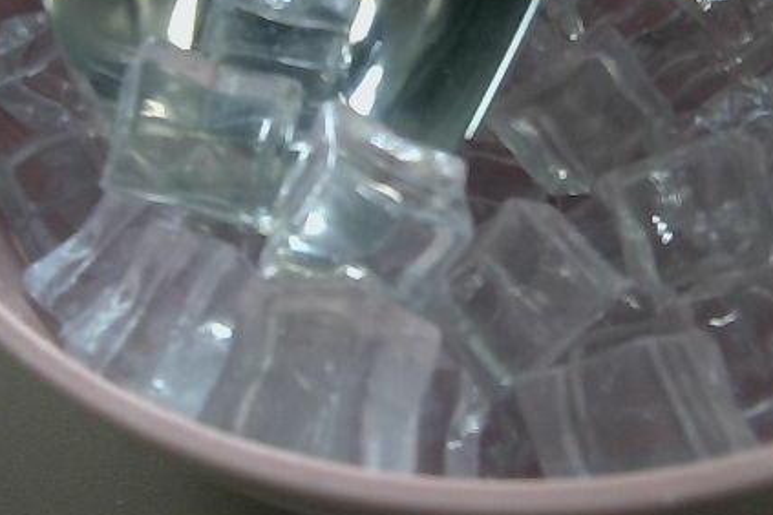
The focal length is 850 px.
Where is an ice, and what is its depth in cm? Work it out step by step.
Position in the image: (165, 157)
Edge pixels: (117, 112), (288, 158)
Apparent size = √((288 - 117)² + (158 - 112)²) = 177 px
Actual size ≈ 3.4 cm
Depth = focal length × actual size / apparent size = 850 × 3.4 / 177 = 16.3 cm
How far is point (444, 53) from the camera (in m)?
0.18
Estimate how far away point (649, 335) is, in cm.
15.3
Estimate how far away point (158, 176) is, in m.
0.16
